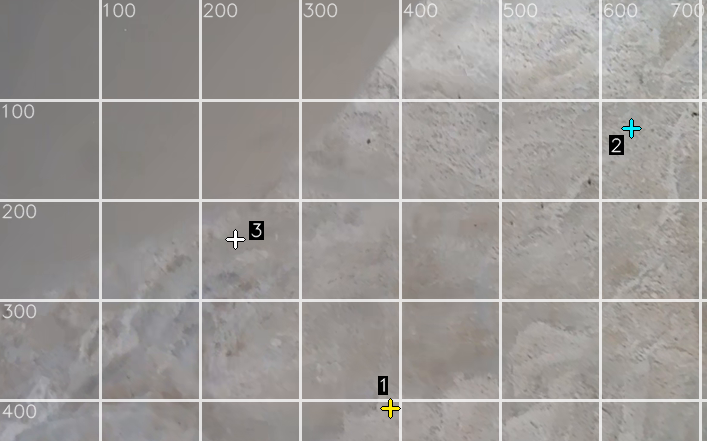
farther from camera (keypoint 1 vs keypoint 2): Keypoint 1
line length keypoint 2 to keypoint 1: 0.184 metres
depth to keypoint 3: 0.320 metres
